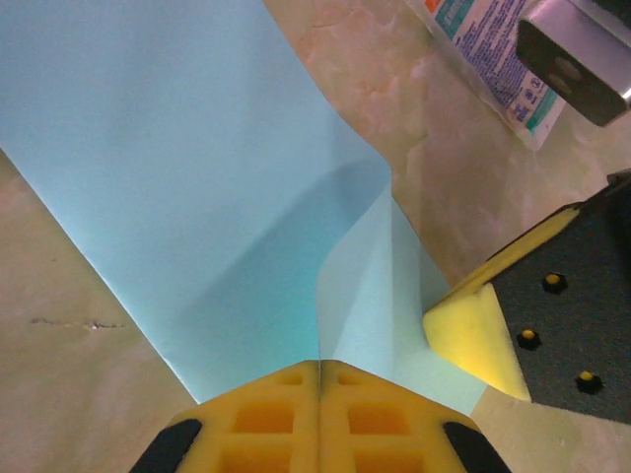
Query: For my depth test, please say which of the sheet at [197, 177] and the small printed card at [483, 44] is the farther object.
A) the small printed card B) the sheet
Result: A
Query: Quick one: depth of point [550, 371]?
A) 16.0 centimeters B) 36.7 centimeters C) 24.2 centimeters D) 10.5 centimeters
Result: D
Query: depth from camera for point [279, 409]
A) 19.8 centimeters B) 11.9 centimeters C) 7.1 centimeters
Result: C
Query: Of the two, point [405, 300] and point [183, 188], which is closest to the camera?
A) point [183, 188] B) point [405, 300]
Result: A
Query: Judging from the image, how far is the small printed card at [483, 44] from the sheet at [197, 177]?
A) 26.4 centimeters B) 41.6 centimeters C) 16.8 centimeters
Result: C
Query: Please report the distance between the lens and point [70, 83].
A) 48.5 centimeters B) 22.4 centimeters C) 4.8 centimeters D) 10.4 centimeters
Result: D
